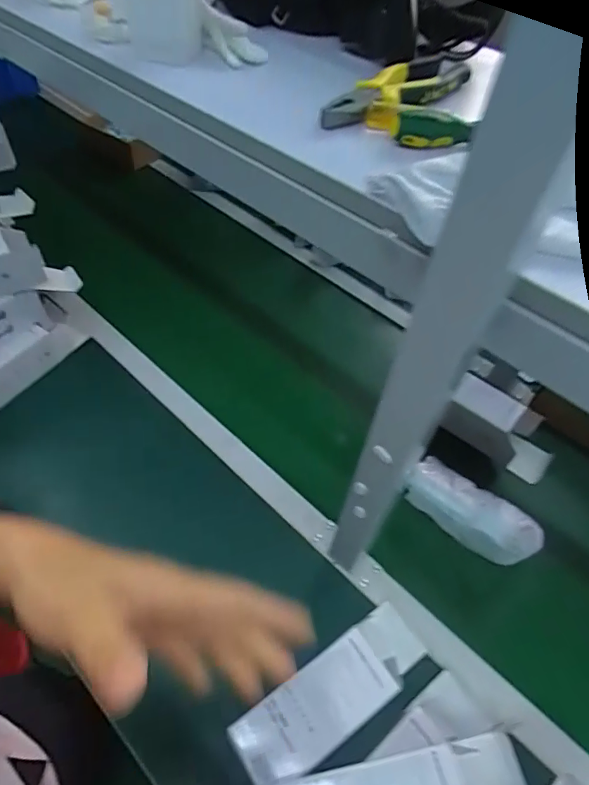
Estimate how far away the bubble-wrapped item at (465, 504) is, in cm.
65.4
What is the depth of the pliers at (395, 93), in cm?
41.7
